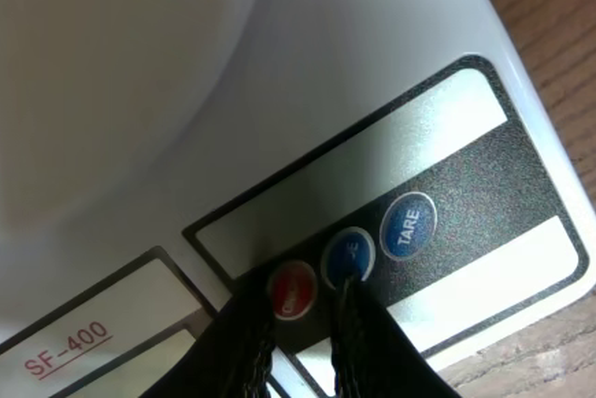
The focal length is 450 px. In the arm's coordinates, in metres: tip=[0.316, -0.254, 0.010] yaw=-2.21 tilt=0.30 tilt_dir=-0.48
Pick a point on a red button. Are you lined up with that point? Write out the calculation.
Red button: pixel (292, 293)
Going straight down, the gripper lands at: (301, 307)
Error right in the image ≈ -0.002 m
Error up in the image ≈ 0.004 m
Image right, in the arm's axes = (cos(yaw), sin(yaw)) = (cos(-2.21), sin(-2.21)) = (-0.597, -0.803)
Image up, in the arm's axes = (-sin(yaw), cos(yaw)) = (0.803, -0.597)
Move = error right * image right + error up * image up = -0.002 * (-0.597, -0.803) + 0.004 * (0.803, -0.597) = (0.004, -0.001) m
Goal = tip + move = (0.316, -0.254) + (0.004, -0.001) = (0.320, -0.255) m
Distance to move = sqrt(0.004^2 + (-0.001)^2) = 0.004 m
Lined up (within 0.02 m)? 0.004 < 0.02, so yes
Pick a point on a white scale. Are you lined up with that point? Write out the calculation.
White scale: pixel (454, 151)
Going straight down, the gripper lands at: (301, 307)
Error right in the image ≈ 0.030 m
Error up in the image ≈ 0.035 m
Image right, in the arm's axes = (cos(yaw), sin(yaw)) = (cos(-2.21), sin(-2.21)) = (-0.597, -0.803)
Image up, in the arm's axes = (-sin(yaw), cos(yaw)) = (0.803, -0.597)
Move = error right * image right + error up * image up = 0.030 * (-0.597, -0.803) + 0.035 * (0.803, -0.597) = (0.010, -0.045) m
Goal = tip + move = (0.316, -0.254) + (0.010, -0.045) = (0.326, -0.299) m
Distance to move = sqrt(0.010^2 + (-0.045)^2) = 0.046 m
Lined up (within 0.02 m)? 0.046 >= 0.02, so no
